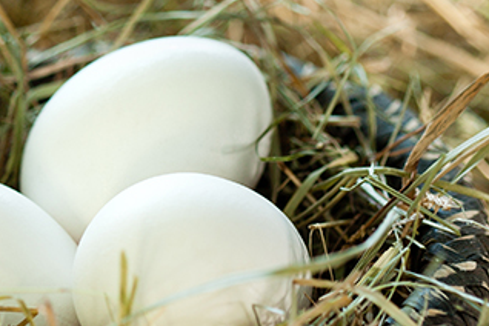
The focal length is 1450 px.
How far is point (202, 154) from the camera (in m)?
0.34
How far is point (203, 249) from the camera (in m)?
0.29
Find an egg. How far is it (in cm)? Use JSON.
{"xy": [146, 123], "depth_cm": 34.0}
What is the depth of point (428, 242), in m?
0.32
